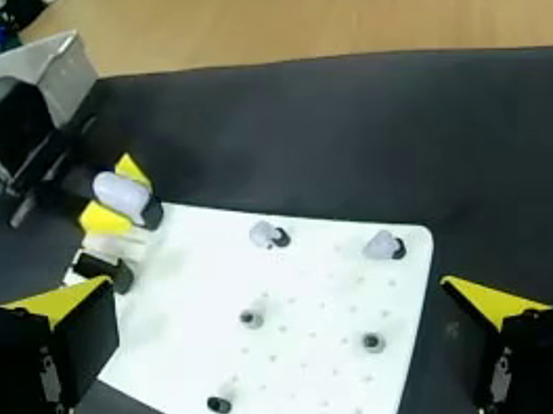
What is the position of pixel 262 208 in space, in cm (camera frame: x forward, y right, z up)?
(34.3, -1.0, -0.1)

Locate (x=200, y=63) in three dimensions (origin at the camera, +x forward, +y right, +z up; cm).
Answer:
(191.0, -35.0, 64.1)

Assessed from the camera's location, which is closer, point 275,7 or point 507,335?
point 507,335

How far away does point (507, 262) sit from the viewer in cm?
24.2

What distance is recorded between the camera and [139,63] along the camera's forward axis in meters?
2.16

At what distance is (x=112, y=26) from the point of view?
262.8 cm

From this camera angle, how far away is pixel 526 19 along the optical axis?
1286mm

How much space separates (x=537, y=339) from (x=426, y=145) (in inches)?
10.29

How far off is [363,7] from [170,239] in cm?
163.4

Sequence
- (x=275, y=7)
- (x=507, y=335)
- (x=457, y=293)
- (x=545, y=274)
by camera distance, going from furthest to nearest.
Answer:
(x=275, y=7), (x=545, y=274), (x=457, y=293), (x=507, y=335)

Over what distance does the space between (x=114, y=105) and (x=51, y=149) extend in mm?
180

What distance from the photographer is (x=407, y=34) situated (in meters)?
1.48

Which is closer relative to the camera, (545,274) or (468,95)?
(545,274)

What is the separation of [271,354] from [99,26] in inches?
121.41

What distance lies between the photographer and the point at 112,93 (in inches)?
21.50

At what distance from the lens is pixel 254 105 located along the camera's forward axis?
41.5 centimetres

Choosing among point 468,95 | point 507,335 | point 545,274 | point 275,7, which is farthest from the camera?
point 275,7

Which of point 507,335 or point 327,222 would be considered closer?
point 507,335

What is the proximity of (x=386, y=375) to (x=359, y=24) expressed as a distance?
1.63 m

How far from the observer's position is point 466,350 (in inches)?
3.51

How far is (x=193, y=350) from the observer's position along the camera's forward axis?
0.29 meters

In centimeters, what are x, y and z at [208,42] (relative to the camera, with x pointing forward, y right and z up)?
(198.5, -32.9, 77.2)

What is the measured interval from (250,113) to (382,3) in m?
1.51
